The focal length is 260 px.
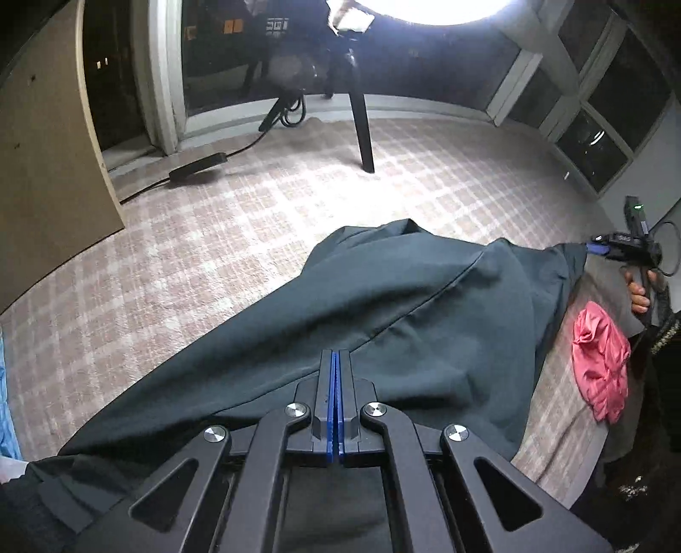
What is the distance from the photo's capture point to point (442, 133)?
450mm

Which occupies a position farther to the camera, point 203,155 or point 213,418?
point 203,155

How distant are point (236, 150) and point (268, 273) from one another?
193 mm

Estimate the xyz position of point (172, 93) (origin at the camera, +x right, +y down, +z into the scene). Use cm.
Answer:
(-20.7, -24.2, 21.2)

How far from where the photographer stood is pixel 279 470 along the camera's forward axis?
53 mm

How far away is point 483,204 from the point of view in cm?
36.3

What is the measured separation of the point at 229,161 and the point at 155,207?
4.28 inches

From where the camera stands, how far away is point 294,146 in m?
0.319

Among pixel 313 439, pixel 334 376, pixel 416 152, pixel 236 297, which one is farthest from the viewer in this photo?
pixel 416 152

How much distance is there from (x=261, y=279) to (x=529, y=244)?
42.0 centimetres

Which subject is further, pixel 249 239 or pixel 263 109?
pixel 263 109

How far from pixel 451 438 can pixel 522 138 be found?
104.8 cm

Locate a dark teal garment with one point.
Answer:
(383,306)

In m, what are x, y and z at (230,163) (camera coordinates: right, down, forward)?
(-0.133, -0.152, 0.282)

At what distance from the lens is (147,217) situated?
227mm

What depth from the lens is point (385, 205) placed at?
303 mm

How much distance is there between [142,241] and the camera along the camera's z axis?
0.704 ft

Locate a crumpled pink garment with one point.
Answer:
[600,362]

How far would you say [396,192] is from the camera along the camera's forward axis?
0.319 m
